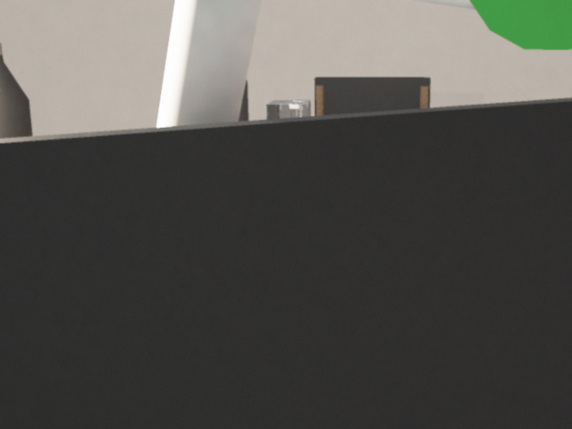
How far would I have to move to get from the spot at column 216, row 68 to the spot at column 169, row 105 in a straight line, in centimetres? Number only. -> 5.1
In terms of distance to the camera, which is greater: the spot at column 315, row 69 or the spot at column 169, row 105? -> spot at column 315, row 69
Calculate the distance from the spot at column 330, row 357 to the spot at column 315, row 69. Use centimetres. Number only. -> 388.0
